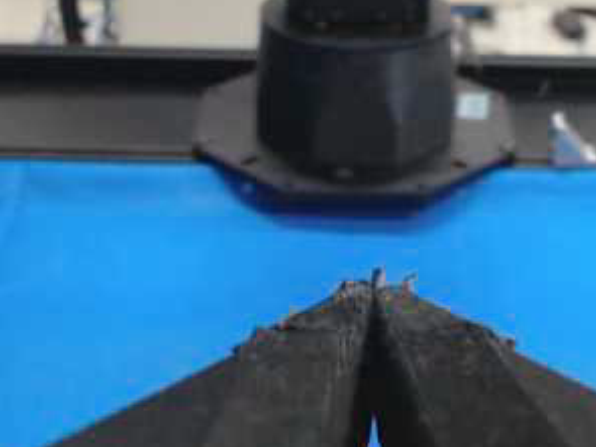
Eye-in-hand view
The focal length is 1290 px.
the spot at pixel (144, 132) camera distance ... 34.0 in.
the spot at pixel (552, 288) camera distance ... 26.9 in.
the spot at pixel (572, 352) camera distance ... 24.9 in.
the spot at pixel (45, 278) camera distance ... 27.6 in.
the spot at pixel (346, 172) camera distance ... 30.0 in.
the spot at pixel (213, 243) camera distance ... 28.6 in.
